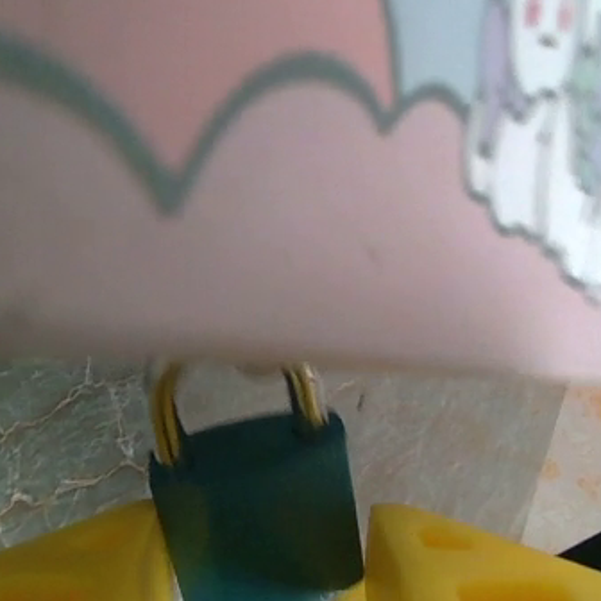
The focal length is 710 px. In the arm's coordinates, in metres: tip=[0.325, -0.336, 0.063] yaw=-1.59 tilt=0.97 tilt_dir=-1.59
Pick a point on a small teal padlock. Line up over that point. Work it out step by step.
Small teal padlock: pixel (256, 517)
Spot straight below the gripper: (270, 537)
Error right in the image ≈ -0.005 m
Error up in the image ≈ 0.009 m
Image right, in the arm's axes = (cos(yaw), sin(yaw)) = (cos(-1.59), sin(-1.59)) = (-0.019, -1.000)
Image up, in the arm's axes = (-sin(yaw), cos(yaw)) = (1.000, -0.019)
Move = error right · image right + error up · image up = -0.005 · (-0.019, -1.000) + 0.009 · (1.000, -0.019) = (0.009, 0.005) m
Goal = tip + move = (0.325, -0.336) + (0.009, 0.005) = (0.334, -0.331) m
Distance to move = √(0.009² + 0.005²) = 0.010 m
Lined up already (within 0.02 m)? 0.010 < 0.02, so yes
